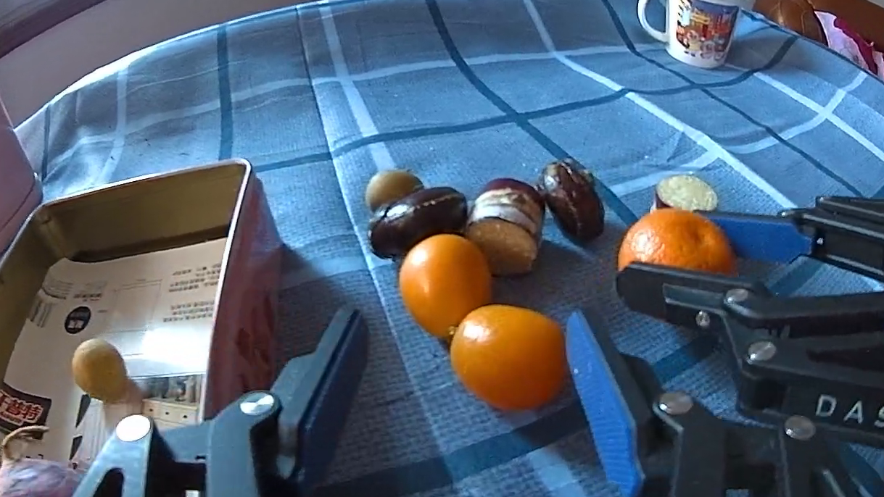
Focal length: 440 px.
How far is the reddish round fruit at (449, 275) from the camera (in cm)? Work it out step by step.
True span: about 3.5 cm
Endpoints: (409, 311), (479, 250)
Span in the image = sqrt((479 - 409)^2 + (311 - 250)^2) = 93 px
Depth = focal length * true span / span in the image = 440 * 3.5 / 93 = 16.6 cm
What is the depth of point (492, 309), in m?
0.14
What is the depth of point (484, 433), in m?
0.13
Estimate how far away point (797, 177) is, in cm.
25.8
